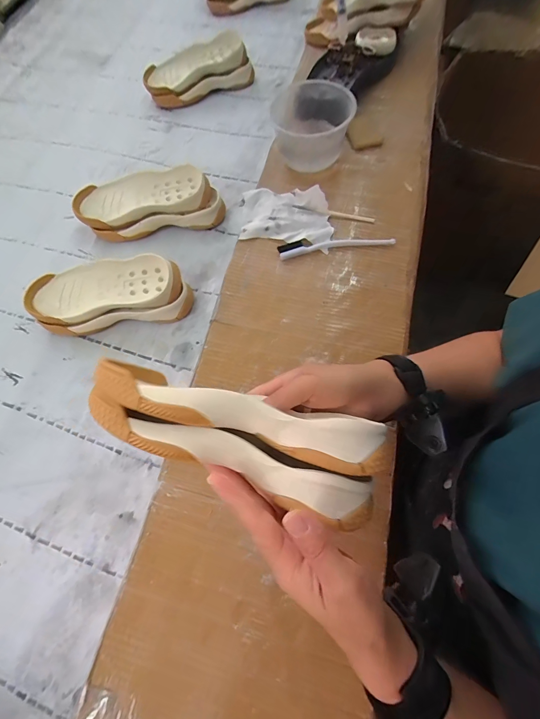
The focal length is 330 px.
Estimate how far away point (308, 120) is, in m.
0.504
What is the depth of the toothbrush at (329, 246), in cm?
49.4
